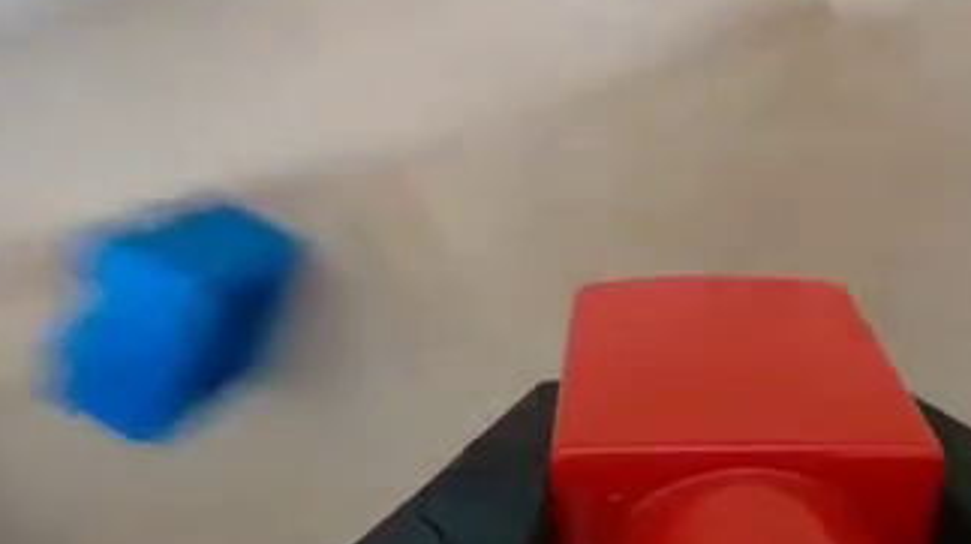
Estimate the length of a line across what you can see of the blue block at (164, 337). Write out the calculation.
Real size ≈ 4.4 cm
Endpoints: (130, 438), (211, 205)
Size in pixels = √((211 - 130)² + (438 - 205)²) = 247 px
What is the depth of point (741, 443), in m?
0.076
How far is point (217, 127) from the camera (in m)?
0.180
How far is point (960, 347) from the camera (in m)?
0.168
